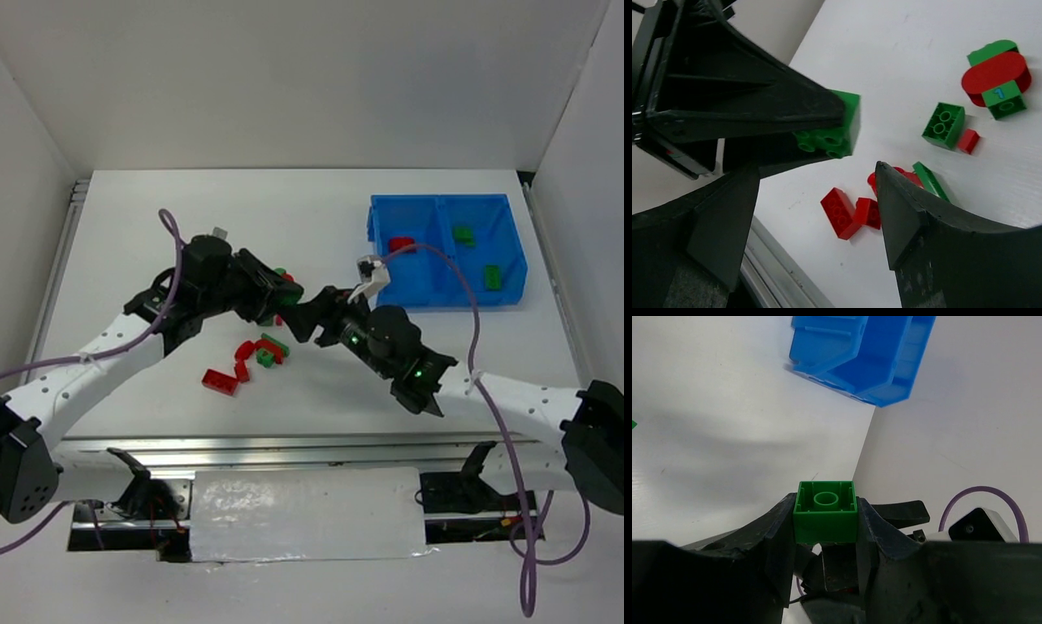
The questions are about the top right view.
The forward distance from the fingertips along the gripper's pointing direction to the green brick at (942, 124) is 13.5 cm.
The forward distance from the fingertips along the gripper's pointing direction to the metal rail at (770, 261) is 5.1 cm.
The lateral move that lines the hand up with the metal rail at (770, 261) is 8.5 cm left.
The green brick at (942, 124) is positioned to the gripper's right.
